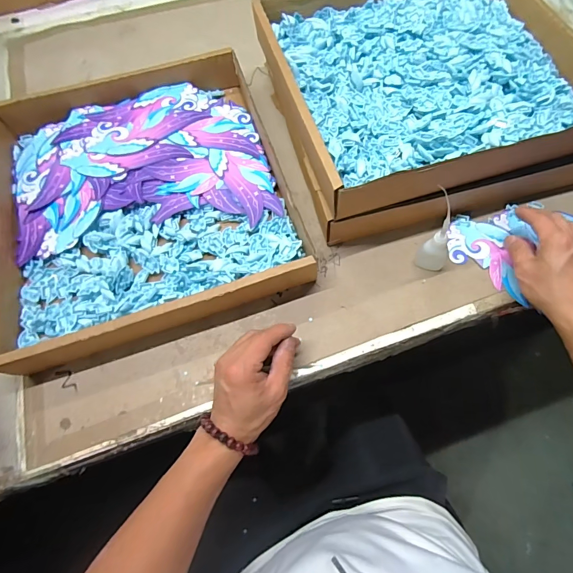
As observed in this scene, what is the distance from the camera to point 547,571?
0.85 m

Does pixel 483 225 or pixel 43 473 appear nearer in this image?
pixel 43 473

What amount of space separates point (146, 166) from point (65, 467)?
1.191 ft

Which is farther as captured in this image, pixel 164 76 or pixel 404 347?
pixel 164 76

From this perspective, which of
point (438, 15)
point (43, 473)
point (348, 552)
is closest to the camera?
point (348, 552)

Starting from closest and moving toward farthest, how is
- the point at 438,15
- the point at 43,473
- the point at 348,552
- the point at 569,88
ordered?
1. the point at 348,552
2. the point at 43,473
3. the point at 569,88
4. the point at 438,15

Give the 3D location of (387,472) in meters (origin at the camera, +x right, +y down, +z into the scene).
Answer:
(0.141, 0.257, 0.502)

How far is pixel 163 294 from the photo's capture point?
43.1cm

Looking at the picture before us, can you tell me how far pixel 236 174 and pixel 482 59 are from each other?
0.35m

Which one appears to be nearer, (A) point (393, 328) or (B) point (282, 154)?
(A) point (393, 328)

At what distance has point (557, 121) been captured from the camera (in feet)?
1.36

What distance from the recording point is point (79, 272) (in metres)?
0.47

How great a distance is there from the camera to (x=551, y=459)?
92.3cm

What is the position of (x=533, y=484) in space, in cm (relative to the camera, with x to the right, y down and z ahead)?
(65.4, 52.1, 92.5)

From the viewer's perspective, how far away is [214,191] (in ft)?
1.60

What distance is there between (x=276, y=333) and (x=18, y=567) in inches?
33.34

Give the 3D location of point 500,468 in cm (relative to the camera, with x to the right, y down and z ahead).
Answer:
(58.7, 49.6, 96.4)

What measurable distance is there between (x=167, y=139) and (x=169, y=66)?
4.54 inches

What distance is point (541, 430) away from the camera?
0.95 metres

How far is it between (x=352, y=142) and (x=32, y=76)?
55.9cm

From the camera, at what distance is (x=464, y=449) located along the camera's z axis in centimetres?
97.5

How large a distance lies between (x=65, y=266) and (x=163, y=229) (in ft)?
0.40

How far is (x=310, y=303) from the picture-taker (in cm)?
43.9
